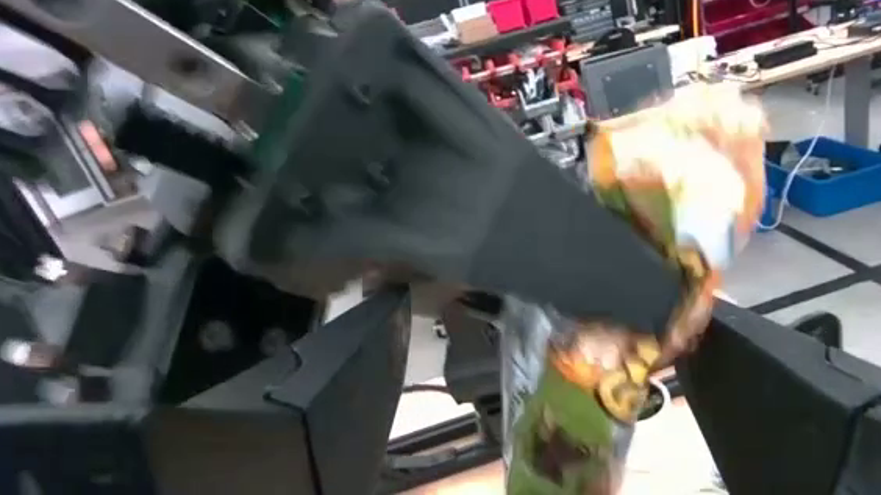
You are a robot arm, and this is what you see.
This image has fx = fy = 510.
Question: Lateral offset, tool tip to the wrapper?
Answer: Right: 22 millimetres.

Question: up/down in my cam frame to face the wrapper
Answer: Up.

